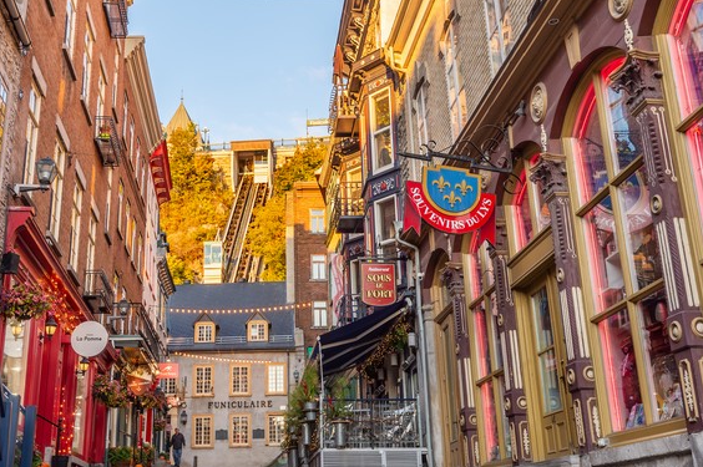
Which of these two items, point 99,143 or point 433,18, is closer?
point 433,18

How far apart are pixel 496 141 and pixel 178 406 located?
34992 mm

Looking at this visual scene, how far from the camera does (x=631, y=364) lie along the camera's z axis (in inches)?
352

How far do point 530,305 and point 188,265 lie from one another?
62947mm

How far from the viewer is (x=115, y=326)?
85.2ft

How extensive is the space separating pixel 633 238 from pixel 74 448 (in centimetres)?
1604

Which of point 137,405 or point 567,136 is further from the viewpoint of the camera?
point 137,405

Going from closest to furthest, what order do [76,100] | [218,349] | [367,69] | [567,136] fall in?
[567,136] < [76,100] < [367,69] < [218,349]

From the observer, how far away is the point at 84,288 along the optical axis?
21644 mm

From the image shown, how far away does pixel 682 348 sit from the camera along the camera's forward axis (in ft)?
24.0

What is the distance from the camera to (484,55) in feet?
44.7

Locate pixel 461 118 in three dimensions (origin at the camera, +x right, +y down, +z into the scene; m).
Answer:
(1.94, -2.03, 15.02)

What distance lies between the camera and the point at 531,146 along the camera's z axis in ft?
38.0

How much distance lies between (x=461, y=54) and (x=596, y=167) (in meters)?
5.91

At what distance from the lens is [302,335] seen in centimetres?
4793

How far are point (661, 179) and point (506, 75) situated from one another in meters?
4.21

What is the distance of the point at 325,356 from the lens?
17.5m

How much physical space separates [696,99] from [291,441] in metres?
15.3

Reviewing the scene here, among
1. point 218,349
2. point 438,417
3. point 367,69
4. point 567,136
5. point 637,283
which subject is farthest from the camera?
point 218,349

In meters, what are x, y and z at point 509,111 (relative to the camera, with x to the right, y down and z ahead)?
(2.23, -1.73, 12.06)

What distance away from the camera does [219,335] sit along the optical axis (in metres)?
48.6

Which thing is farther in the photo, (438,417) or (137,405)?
(137,405)

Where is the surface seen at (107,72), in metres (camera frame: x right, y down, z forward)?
(-7.23, -4.77, 24.76)
